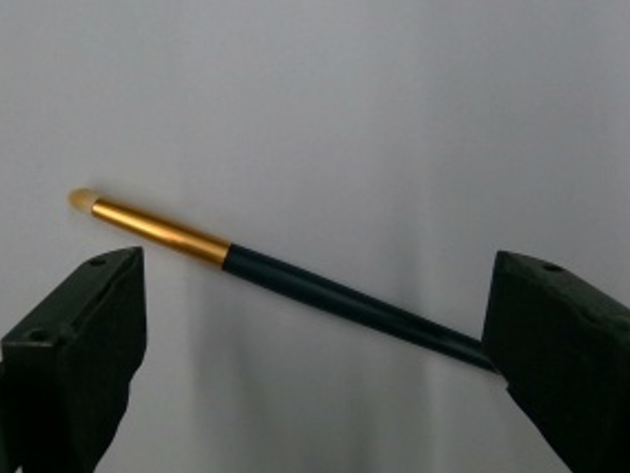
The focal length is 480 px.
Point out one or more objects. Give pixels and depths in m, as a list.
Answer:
- small brush [287,272]: 0.122 m

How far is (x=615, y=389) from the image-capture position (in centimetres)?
7.0

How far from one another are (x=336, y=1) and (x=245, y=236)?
0.221ft

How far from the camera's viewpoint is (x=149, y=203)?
121 millimetres

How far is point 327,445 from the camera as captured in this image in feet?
0.40

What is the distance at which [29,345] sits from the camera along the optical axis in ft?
0.20

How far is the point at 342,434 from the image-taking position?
0.12 metres

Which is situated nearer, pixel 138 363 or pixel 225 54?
pixel 138 363

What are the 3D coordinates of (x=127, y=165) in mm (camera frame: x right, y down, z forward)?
(-49, -18, 121)

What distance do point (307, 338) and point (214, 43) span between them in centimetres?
8.1

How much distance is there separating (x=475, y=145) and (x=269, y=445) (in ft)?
0.31

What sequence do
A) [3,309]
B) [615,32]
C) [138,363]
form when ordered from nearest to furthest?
[138,363] → [3,309] → [615,32]

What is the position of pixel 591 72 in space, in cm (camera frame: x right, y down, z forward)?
(7.3, -4.4, 13.6)

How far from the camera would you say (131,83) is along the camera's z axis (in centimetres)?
12.3

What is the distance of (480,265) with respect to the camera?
0.427ft

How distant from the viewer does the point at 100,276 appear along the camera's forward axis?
0.257ft

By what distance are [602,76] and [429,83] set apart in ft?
0.15

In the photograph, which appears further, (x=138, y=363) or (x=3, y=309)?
(x=3, y=309)
